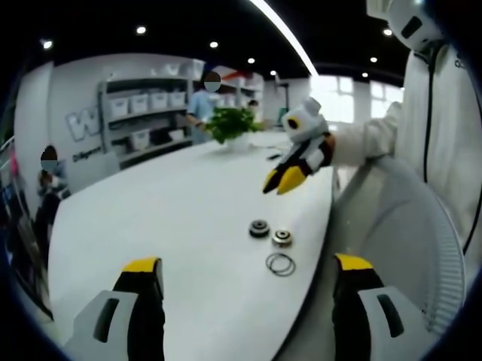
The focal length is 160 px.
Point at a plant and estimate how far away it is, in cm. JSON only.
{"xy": [230, 122], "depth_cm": 89.5}
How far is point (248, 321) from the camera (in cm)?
15.6
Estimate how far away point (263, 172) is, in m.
0.656
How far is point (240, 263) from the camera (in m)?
0.257
